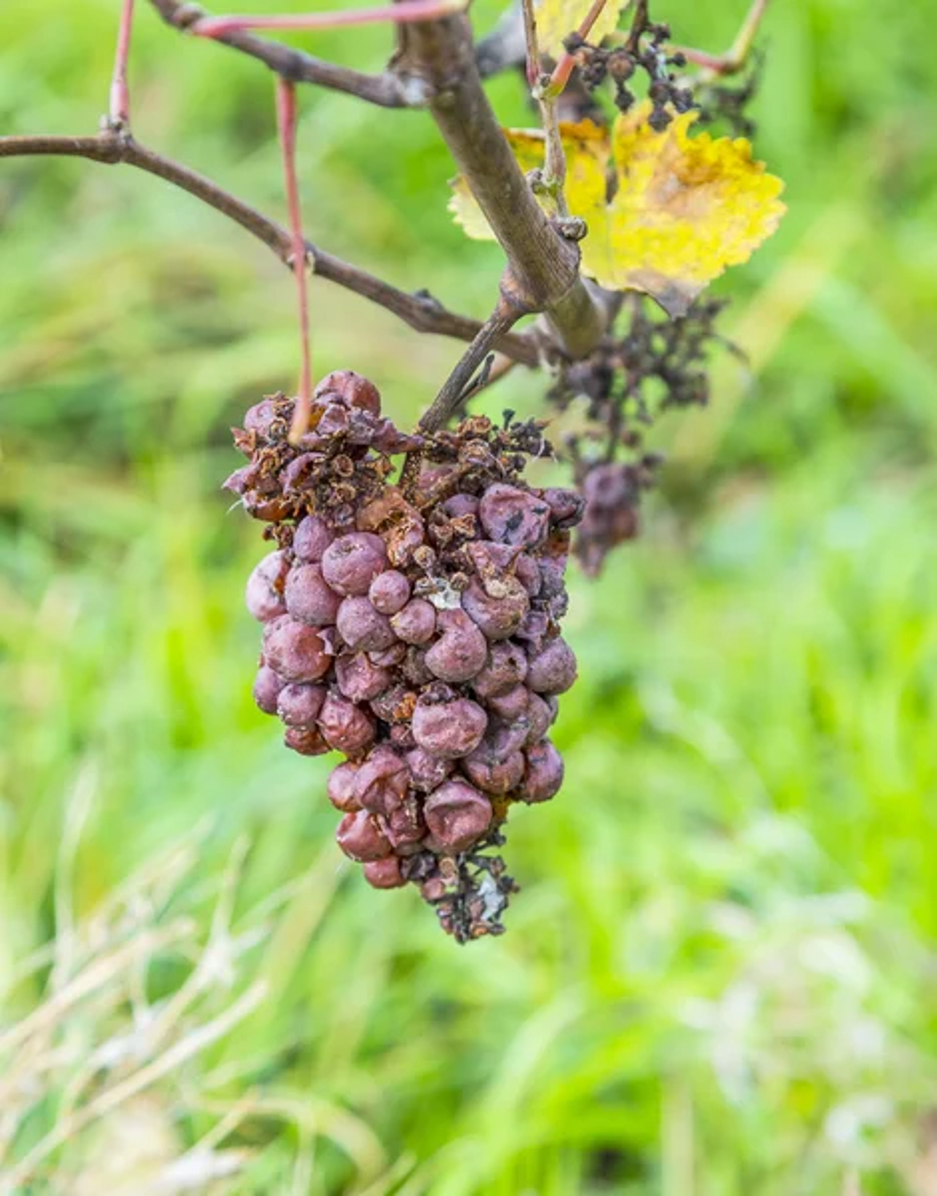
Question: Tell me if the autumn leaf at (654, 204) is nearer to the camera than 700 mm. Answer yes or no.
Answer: yes

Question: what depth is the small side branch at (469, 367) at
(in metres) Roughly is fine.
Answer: 0.39 m

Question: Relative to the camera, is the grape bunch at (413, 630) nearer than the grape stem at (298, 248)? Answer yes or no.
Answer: no

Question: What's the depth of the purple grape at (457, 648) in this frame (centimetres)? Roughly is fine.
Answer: 38 cm

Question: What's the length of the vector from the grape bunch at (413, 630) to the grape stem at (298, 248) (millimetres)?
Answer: 86 mm

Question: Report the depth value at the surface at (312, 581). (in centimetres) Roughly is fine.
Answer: 39 cm

